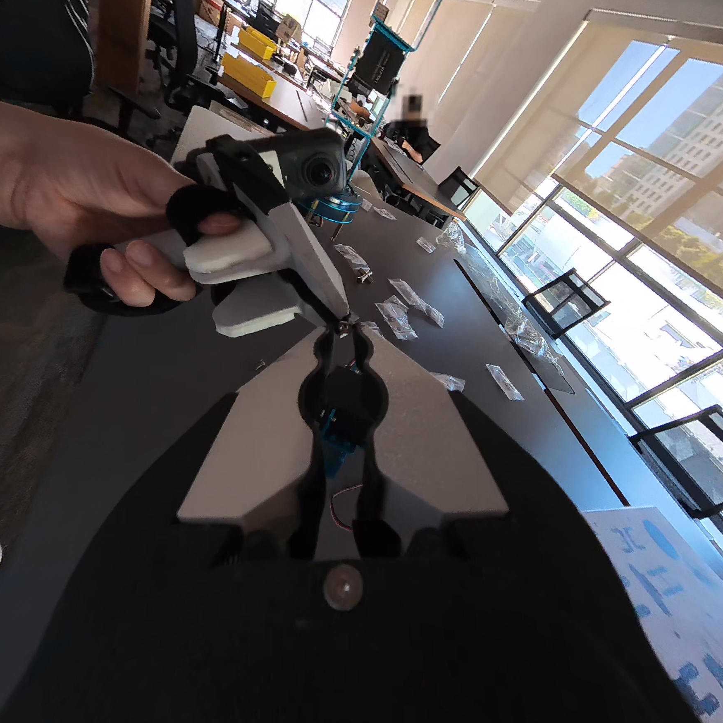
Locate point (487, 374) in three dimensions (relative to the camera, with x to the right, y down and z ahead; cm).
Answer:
(17.9, 1.8, 48.4)

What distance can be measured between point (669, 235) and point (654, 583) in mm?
3893

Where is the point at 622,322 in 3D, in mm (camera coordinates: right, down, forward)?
(2506, -382, 3296)

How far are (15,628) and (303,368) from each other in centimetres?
15.3

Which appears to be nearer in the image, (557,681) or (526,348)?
(557,681)

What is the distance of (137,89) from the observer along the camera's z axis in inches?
104.64

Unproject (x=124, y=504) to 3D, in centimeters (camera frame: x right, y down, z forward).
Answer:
(-4.7, 2.8, 6.5)

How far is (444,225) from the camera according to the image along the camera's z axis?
322.5cm

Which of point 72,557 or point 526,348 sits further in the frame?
point 526,348

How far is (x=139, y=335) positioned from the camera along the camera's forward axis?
230 millimetres

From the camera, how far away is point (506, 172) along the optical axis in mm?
4555

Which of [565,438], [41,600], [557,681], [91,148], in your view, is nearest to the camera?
[557,681]

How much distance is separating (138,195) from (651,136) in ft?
15.53

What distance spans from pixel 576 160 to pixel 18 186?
500.8cm

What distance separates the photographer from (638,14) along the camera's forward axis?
3.31 meters

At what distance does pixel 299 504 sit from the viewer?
0.231 ft

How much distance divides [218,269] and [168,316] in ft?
0.44

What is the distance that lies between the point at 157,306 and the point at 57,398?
4.103 feet

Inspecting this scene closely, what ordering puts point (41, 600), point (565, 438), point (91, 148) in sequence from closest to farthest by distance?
1. point (41, 600)
2. point (91, 148)
3. point (565, 438)

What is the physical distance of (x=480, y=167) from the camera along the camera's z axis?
491.3cm

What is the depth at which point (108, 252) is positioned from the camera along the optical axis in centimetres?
16.7

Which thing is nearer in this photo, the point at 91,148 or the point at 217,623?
the point at 217,623

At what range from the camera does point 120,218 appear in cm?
18.1
